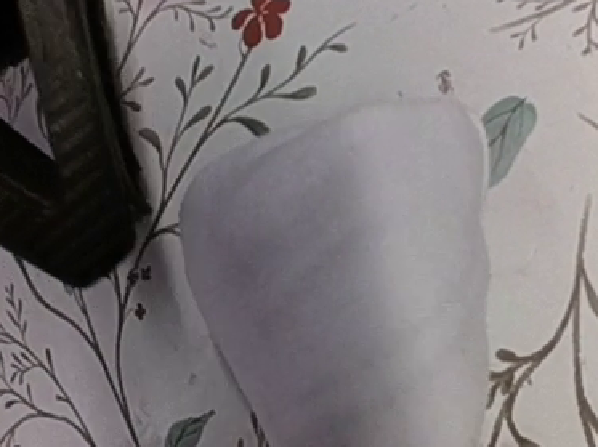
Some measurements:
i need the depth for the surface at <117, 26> Approx. 6.5 inches
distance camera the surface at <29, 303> Approx. 6.4 inches
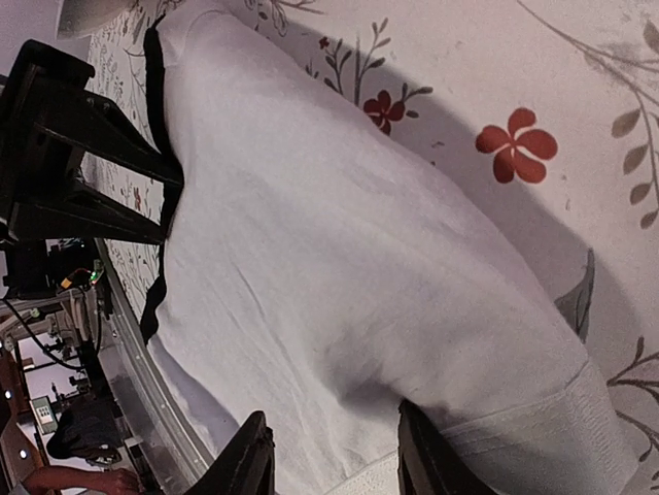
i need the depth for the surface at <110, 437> Approx. 79.5 inches
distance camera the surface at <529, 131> Approx. 2.5 inches
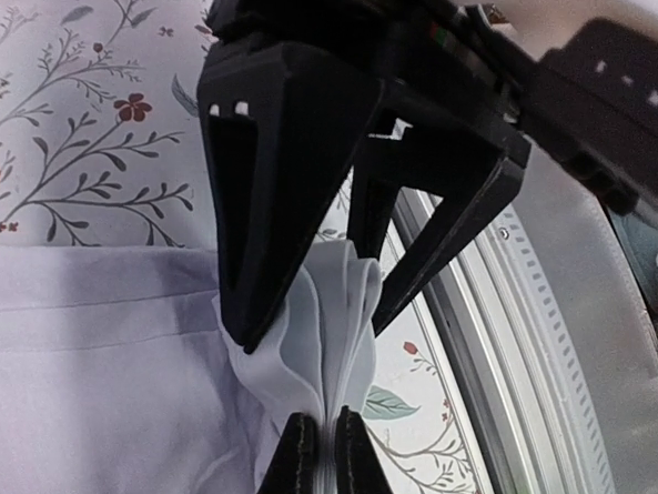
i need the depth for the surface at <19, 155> Approx. 4.3 inches
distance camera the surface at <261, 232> Approx. 3.2 inches
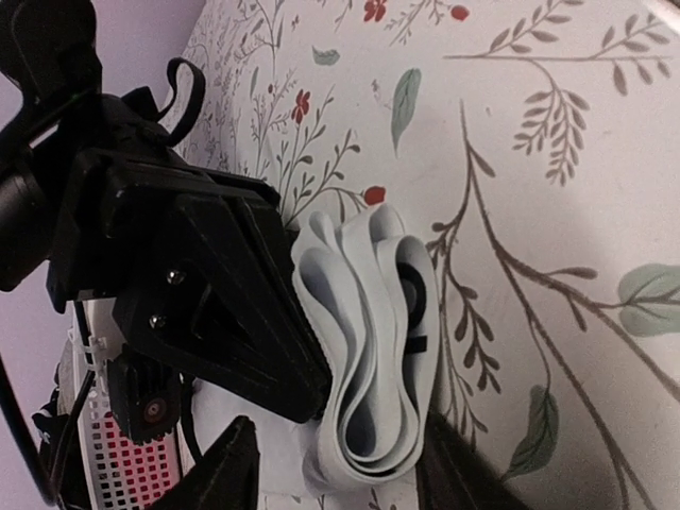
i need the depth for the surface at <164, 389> Approx. 6.3 inches
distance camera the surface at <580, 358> Approx. 2.6 inches
